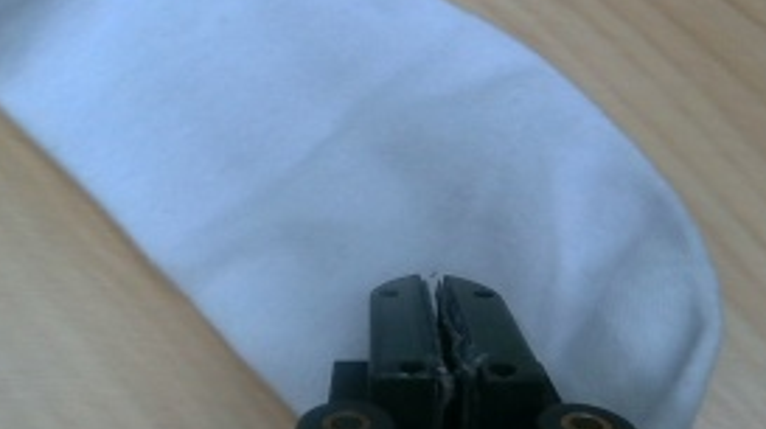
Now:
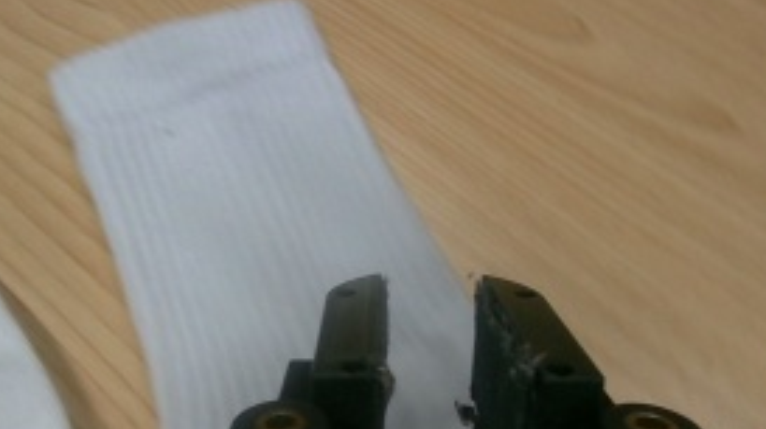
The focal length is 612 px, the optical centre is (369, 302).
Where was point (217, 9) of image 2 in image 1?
out of view
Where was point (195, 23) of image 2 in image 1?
out of view
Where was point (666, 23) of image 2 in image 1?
out of view
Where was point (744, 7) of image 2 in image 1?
out of view
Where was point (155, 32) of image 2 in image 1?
out of view
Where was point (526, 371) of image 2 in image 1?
on the gripper
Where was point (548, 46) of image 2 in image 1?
out of view
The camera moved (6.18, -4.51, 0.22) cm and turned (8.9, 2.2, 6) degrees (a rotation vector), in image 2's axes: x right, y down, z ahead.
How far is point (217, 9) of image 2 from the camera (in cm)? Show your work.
Same point in image 1: out of view, so can't triangulate
Estimated depth ≈ 17.7 cm
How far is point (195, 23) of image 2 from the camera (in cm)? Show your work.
Same point in image 1: out of view, so can't triangulate
Estimated depth ≈ 17.4 cm
